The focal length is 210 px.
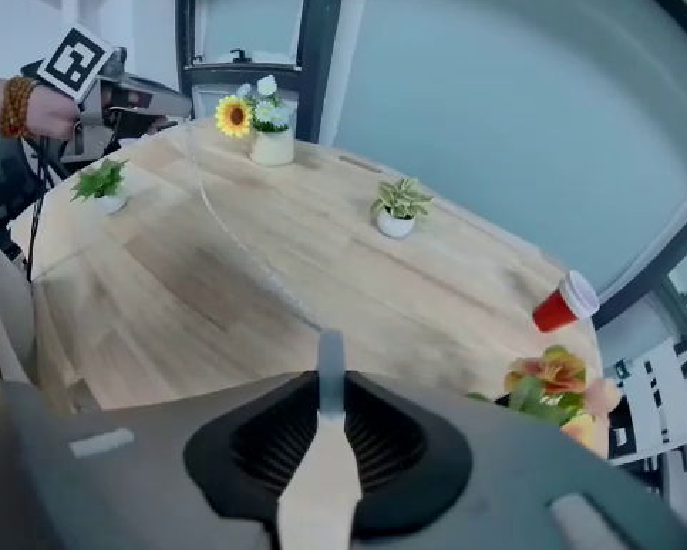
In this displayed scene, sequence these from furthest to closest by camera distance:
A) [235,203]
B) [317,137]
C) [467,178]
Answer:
[317,137], [467,178], [235,203]

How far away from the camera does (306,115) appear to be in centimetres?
73.3

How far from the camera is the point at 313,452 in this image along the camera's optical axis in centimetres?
15.9

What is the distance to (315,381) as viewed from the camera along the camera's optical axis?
0.334ft

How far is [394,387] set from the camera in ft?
0.294

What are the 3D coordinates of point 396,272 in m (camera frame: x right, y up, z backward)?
(0.077, 0.004, -0.308)

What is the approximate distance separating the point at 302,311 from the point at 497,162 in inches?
34.24

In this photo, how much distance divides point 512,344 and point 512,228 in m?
0.749

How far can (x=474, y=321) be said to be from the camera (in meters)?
0.280

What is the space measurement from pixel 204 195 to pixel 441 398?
437 millimetres

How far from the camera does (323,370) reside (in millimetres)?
109

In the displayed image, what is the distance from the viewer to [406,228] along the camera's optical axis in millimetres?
331

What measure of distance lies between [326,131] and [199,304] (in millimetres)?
921

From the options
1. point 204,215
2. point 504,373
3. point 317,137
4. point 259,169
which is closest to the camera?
point 504,373

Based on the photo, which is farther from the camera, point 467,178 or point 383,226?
point 467,178

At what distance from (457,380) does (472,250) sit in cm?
26.3

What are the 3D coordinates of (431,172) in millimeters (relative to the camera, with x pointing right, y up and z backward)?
(364, 415, -793)

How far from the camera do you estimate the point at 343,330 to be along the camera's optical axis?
9.37 inches

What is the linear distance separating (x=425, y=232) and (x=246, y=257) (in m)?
0.314

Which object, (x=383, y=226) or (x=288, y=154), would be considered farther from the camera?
(x=288, y=154)

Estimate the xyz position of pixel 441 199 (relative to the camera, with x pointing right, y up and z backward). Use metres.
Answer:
(0.247, 0.186, -0.495)

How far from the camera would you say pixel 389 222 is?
325 mm

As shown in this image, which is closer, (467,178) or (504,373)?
(504,373)
